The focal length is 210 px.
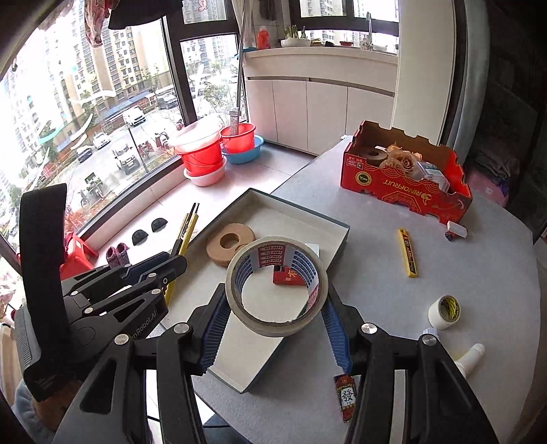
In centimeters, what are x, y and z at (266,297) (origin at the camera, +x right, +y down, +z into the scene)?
(-1.4, 9.2, 29.0)

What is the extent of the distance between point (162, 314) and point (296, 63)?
1.454m

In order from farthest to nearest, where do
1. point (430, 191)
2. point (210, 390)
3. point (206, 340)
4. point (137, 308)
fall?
1. point (430, 191)
2. point (210, 390)
3. point (137, 308)
4. point (206, 340)

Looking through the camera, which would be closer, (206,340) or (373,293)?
(206,340)

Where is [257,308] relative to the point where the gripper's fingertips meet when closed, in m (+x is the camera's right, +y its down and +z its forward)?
(-0.027, 0.068, 0.151)

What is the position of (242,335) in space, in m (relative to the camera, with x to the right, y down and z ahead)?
(-0.045, 0.137, 0.257)

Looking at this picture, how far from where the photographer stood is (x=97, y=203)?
1.093 metres

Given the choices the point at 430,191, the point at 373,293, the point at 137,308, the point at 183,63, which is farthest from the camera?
the point at 183,63

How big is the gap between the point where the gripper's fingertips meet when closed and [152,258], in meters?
0.126

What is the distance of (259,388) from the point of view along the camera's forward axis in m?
0.211

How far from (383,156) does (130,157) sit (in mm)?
1545

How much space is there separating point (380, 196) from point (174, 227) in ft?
2.834

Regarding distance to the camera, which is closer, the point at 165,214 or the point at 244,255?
the point at 244,255

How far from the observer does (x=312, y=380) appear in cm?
21.3

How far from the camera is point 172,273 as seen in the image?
0.163 metres

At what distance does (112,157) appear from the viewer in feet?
3.504

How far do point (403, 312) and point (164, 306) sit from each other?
302 mm

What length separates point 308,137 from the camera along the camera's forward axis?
139.4 centimetres

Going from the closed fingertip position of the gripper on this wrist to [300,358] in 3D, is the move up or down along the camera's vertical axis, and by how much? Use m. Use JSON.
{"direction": "down", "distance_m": 0.123}

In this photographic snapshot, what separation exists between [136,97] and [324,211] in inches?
57.95

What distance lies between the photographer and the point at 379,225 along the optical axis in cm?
36.8

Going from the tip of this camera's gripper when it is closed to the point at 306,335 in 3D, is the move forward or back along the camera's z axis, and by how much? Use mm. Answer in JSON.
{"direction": "forward", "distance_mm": 125}

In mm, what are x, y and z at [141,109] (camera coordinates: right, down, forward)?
(-931, -862, 1053)

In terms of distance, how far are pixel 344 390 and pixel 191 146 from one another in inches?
53.41

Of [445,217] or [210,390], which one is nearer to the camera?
[210,390]

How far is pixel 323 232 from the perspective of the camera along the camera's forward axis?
14.30 inches

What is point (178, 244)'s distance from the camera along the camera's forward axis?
19.5 centimetres
